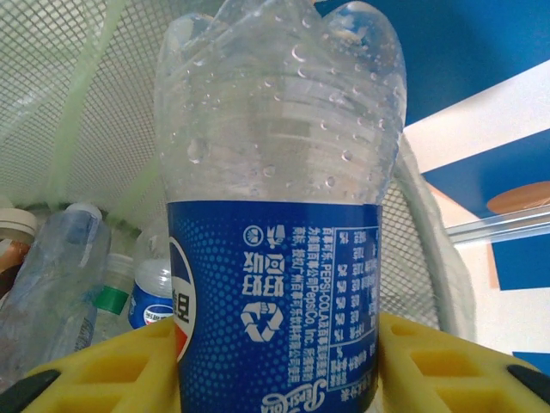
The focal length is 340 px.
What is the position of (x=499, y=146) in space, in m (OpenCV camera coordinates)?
(0.310, -0.082, 0.462)

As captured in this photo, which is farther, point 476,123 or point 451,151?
point 451,151

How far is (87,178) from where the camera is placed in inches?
9.31

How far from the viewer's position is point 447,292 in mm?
166

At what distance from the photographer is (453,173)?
534mm

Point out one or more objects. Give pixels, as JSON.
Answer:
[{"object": "clear blue-labelled Pepsi bottle", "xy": [276, 172]}]

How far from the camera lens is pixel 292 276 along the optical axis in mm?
61

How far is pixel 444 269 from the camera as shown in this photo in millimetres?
168

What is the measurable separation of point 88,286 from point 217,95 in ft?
0.79

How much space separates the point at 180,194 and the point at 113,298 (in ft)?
0.77

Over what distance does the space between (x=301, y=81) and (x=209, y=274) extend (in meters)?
0.04

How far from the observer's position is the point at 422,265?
6.80 inches

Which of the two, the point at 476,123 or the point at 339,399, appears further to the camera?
the point at 476,123

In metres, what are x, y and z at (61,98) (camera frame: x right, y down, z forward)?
(-0.106, -0.053, 0.165)

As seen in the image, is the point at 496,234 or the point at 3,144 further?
the point at 496,234

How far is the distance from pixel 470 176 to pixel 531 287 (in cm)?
27.0

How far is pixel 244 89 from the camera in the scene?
70mm

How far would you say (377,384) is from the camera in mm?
79
